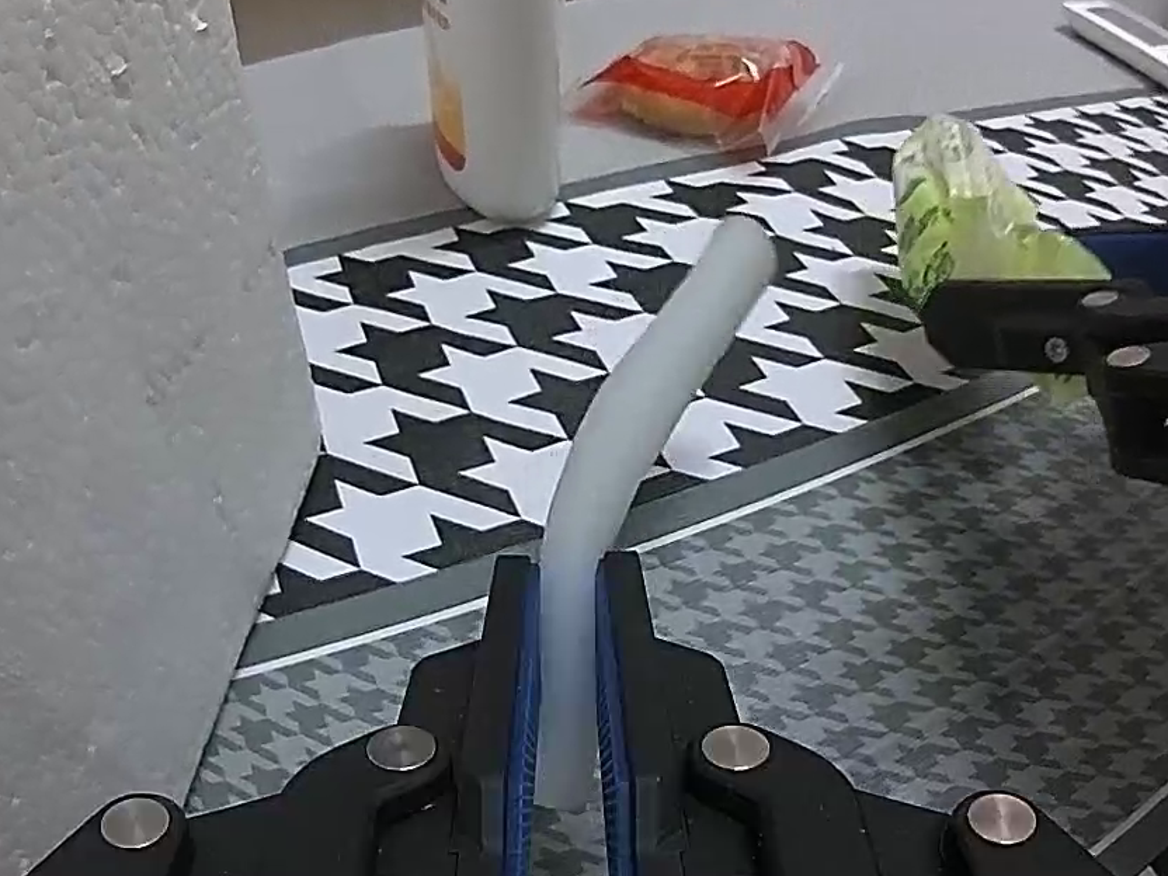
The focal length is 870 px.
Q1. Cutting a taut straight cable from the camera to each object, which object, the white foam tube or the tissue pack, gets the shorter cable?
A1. the white foam tube

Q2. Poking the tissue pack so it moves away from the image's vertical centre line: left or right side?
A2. left

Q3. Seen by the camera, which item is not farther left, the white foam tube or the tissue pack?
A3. the tissue pack

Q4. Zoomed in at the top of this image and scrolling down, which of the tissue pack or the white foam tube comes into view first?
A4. the tissue pack

